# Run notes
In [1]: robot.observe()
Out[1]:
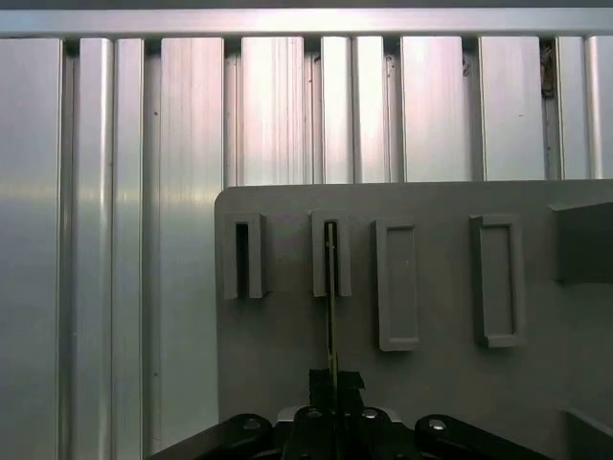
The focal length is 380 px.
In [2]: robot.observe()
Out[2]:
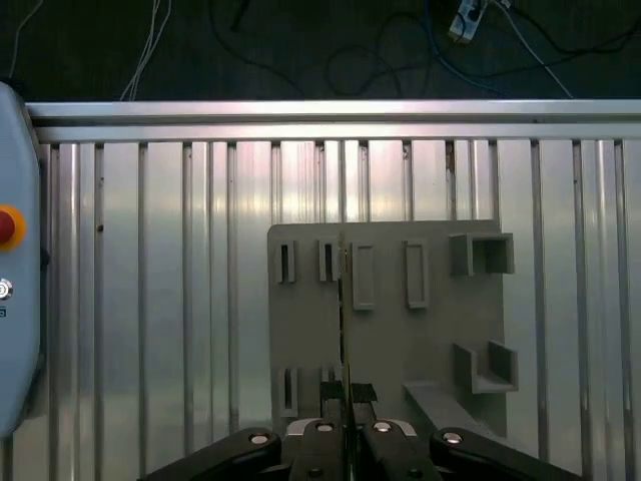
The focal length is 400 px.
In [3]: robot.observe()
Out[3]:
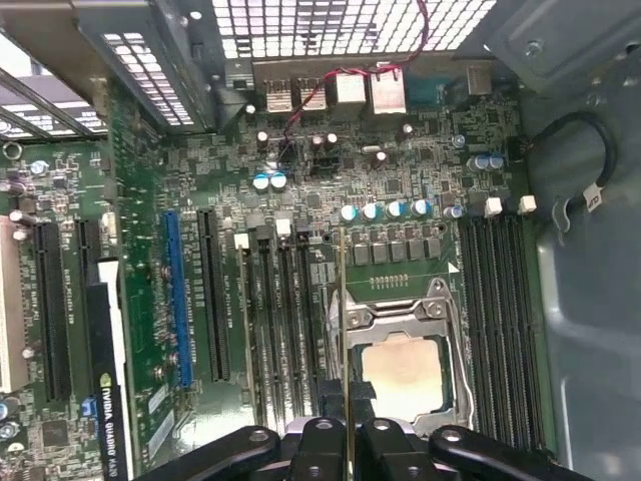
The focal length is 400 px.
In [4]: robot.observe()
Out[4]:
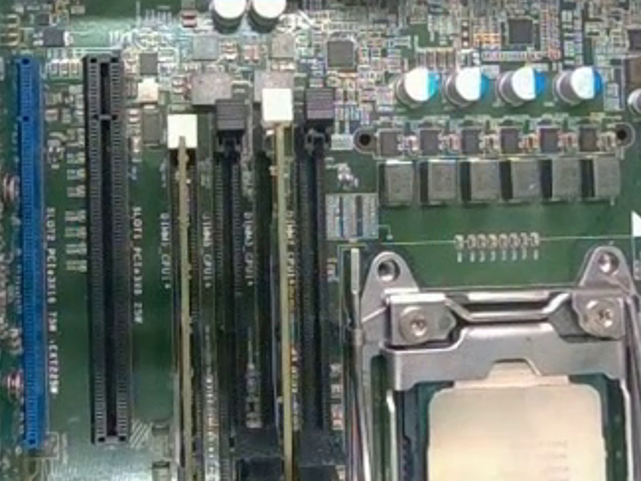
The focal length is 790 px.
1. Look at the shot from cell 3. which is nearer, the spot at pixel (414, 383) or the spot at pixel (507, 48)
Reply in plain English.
The spot at pixel (507, 48), it seems.
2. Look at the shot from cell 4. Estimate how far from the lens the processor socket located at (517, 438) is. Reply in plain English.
7.8 inches from the camera.
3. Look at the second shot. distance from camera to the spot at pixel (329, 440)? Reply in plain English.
I'd say 4.1 inches.
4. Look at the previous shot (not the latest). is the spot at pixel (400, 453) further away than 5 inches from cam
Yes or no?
No
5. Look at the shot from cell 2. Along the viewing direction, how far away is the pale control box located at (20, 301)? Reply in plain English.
About 12.5 inches.
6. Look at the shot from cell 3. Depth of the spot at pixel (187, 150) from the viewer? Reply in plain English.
Close to 8.4 inches.
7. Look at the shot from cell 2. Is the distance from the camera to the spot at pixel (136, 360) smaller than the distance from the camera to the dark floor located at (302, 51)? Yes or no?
Yes
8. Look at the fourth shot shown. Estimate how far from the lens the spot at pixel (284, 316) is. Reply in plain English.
I'd say 7.1 inches.
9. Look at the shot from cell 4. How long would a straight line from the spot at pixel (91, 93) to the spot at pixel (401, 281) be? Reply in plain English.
Somewhere around 3.4 inches.
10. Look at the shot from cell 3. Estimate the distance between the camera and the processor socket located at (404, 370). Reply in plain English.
8.4 inches.
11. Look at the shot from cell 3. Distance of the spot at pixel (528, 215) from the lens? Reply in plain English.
The spot at pixel (528, 215) sits about 8.6 inches away.
